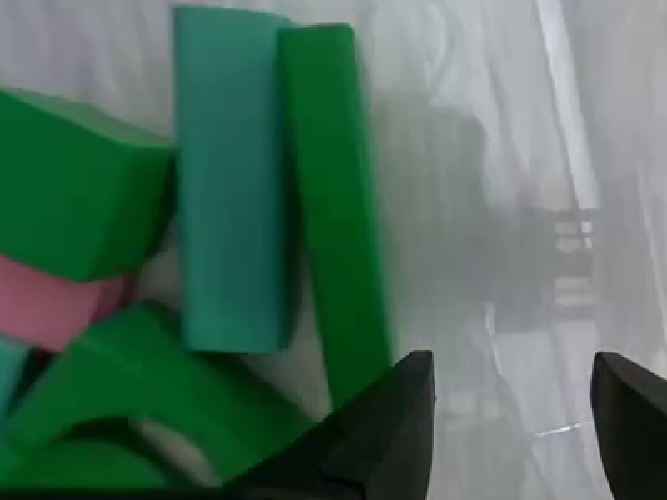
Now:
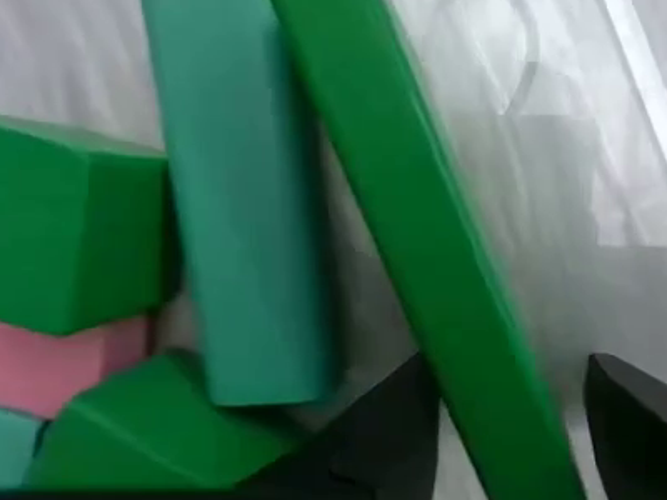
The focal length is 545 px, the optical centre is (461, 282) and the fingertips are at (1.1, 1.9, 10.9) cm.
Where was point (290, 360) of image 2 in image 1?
[256, 321]
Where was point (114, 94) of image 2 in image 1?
[121, 85]
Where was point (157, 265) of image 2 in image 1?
[149, 234]
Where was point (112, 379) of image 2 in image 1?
[106, 321]
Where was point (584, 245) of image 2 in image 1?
[483, 214]
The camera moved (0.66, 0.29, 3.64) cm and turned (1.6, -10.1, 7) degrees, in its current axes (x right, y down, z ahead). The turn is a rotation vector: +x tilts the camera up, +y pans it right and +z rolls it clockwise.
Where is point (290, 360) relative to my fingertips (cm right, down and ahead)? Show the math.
Same point in image 1: (256, 321)
Lens distortion: small
With the camera's turn undone = (256, 321) rotated by (-1.6, 10.1, -7) degrees = (366, 352)
Disparity in x = 366 - 290 = 76 px
Pixels from centre = 366 - 461 = -95 px
Depth = (focal length · move right - pixels from centre · move ahead) / disparity = (545 · 0.66 - (-95) · 3.64) / 76 = (359.7 - (-345.8)) / 76 = 705.5 / 76 = 9.3 cm
Right of the camera = (x - centre x) · depth / focal length = (290 - 461) · 9.3 / 545 = -2.9 cm
Down from the camera = (y - centre y) · depth / focal length = (360 - 282) · 9.3 / 545 = 1.3 cm
Offset = (right, down, depth) - fingertips = (-2.9, 1.3, 9.3) - (1.1, 1.9, 10.9) = (-4.0, -0.6, -1.6) cm
Between the fingers? maybe
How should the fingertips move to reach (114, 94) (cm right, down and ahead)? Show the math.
Same point in image 1: (121, 85)
Lens distortion: small
With the camera's turn undone = (121, 85) rotated by (-1.6, 10.1, -7) degrees = (227, 152)
Disparity in x = 227 - 114 = 113 px
Pixels from centre = 227 - 461 = -234 px
Depth = (focal length · move right - pixels from centre · move ahead) / disparity = (545 · 0.66 - (-234) · 3.64) / 113 = (359.7 - (-851.76)) / 113 = 1211.46 / 113 = 10.7 cm
Right of the camera = (x - centre x) · depth / focal length = (114 - 461) · 10.7 / 545 = -6.8 cm
Down from the camera = (y - centre y) · depth / focal length = (94 - 282) · 10.7 / 545 = -3.7 cm
Offset = (right, down, depth) - fingertips = (-6.8, -3.7, 10.7) - (1.1, 1.9, 10.9) = (-7.9, -5.6, -0.2) cm
Between the fingers? no
